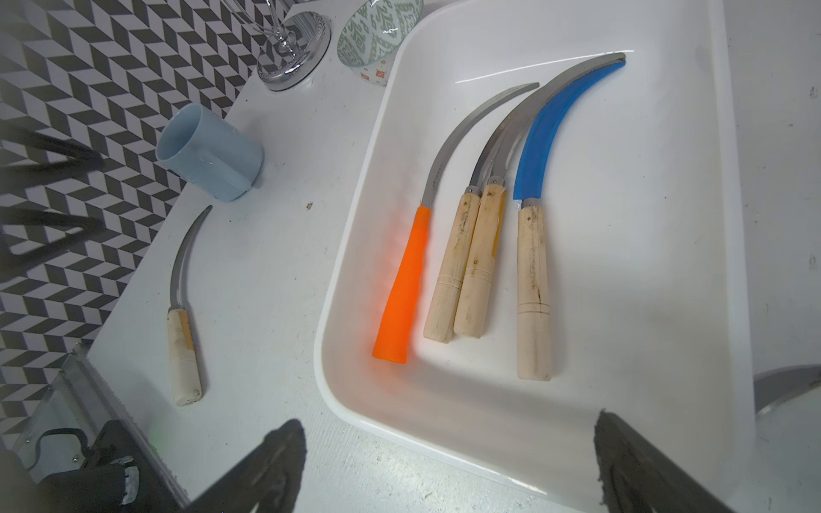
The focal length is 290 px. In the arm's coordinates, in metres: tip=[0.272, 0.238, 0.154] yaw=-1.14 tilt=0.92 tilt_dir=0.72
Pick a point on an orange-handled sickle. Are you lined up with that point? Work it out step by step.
Orange-handled sickle: pixel (400, 308)
Spot straight below the gripper: (492, 413)
Error right in the image: about -0.075 m
Error up in the image: about 0.077 m
Image right, in the arm's axes = (cos(yaw), sin(yaw)) = (cos(-1.14), sin(-1.14)) = (0.418, -0.909)
Image up, in the arm's axes = (-sin(yaw), cos(yaw)) = (0.909, 0.418)
Move = error right * image right + error up * image up = -0.075 * (0.418, -0.909) + 0.077 * (0.909, 0.418) = (0.039, 0.100) m
Target = tip + move = (0.272, 0.238) + (0.039, 0.100) = (0.311, 0.338) m
Length of the move = sqrt(0.039^2 + 0.100^2) = 0.107 m
Lined up (within 0.02 m)? 0.107 >= 0.02, so no
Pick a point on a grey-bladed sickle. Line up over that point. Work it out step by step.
Grey-bladed sickle: pixel (514, 91)
Spot straight below the gripper: (492, 413)
Error right in the image: about 0.046 m
Error up in the image: about 0.287 m
Image right, in the arm's axes = (cos(yaw), sin(yaw)) = (cos(-1.14), sin(-1.14)) = (0.418, -0.909)
Image up, in the arm's axes = (-sin(yaw), cos(yaw)) = (0.909, 0.418)
Move = error right * image right + error up * image up = 0.046 * (0.418, -0.909) + 0.287 * (0.909, 0.418) = (0.280, 0.078) m
Target = tip + move = (0.272, 0.238) + (0.280, 0.078) = (0.552, 0.316) m
Length of the move = sqrt(0.280^2 + 0.078^2) = 0.291 m
Lined up to begin with (within 0.02 m)? 0.291 >= 0.02, so no
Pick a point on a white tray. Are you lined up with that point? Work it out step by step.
White tray: pixel (648, 278)
Spot straight below the gripper: (492, 413)
Error right in the image: about 0.117 m
Error up in the image: about 0.085 m
Image right, in the arm's axes = (cos(yaw), sin(yaw)) = (cos(-1.14), sin(-1.14)) = (0.418, -0.909)
Image up, in the arm's axes = (-sin(yaw), cos(yaw)) = (0.909, 0.418)
Move = error right * image right + error up * image up = 0.117 * (0.418, -0.909) + 0.085 * (0.909, 0.418) = (0.126, -0.071) m
Target = tip + move = (0.272, 0.238) + (0.126, -0.071) = (0.398, 0.167) m
Length of the move = sqrt(0.126^2 + (-0.071)^2) = 0.145 m
Lined up (within 0.02 m)? 0.145 >= 0.02, so no
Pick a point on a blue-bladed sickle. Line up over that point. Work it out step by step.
Blue-bladed sickle: pixel (534, 360)
Spot straight below the gripper: (492, 413)
Error right in the image: about 0.034 m
Error up in the image: about 0.032 m
Image right, in the arm's axes = (cos(yaw), sin(yaw)) = (cos(-1.14), sin(-1.14)) = (0.418, -0.909)
Image up, in the arm's axes = (-sin(yaw), cos(yaw)) = (0.909, 0.418)
Move = error right * image right + error up * image up = 0.034 * (0.418, -0.909) + 0.032 * (0.909, 0.418) = (0.043, -0.018) m
Target = tip + move = (0.272, 0.238) + (0.043, -0.018) = (0.315, 0.220) m
Length of the move = sqrt(0.043^2 + (-0.018)^2) = 0.047 m
Lined up to begin with (within 0.02 m)? 0.047 >= 0.02, so no
